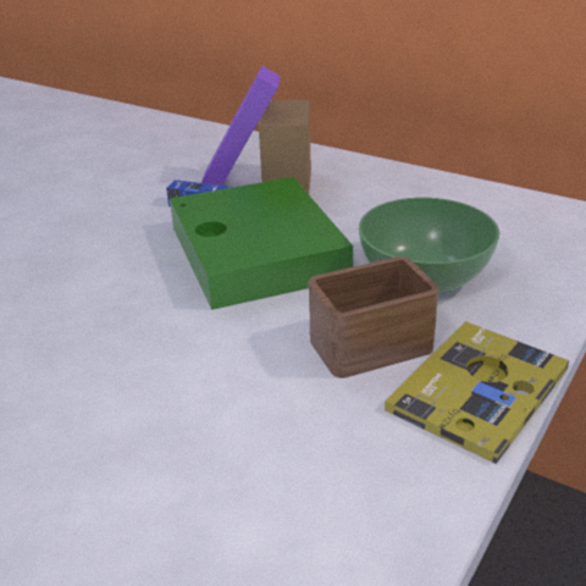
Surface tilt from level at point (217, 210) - 0°
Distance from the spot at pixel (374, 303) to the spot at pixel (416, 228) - 15.7 centimetres
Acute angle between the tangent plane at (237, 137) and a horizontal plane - 90°
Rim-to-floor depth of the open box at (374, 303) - 6.2 centimetres
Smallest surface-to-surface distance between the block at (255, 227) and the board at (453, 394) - 14.3 centimetres
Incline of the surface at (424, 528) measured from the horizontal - 0°
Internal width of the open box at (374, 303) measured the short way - 5.9 centimetres
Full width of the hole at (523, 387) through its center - 1.9 centimetres
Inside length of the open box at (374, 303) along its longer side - 9.2 centimetres
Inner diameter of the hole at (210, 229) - 3.6 centimetres
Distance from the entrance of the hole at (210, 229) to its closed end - 1.3 centimetres
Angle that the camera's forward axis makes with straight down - 57°
